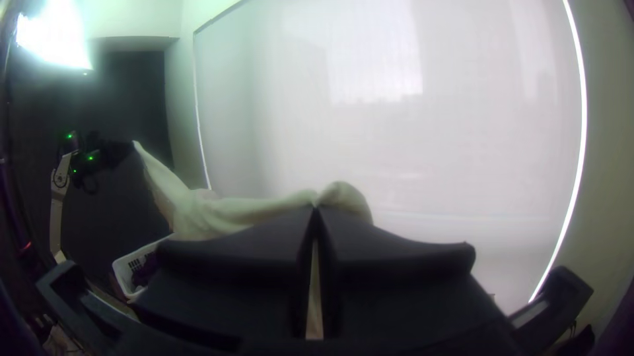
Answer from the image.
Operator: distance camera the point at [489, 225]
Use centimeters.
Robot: 58.0 cm or so.
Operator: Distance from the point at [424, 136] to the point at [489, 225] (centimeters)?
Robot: It's about 40.1 cm.
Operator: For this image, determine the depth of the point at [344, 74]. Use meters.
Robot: It's 0.751 m away.
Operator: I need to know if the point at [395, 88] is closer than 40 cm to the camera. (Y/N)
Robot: N.
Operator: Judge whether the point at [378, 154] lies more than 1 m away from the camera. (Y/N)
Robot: N.
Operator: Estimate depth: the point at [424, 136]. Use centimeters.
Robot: It's about 66.0 cm away.
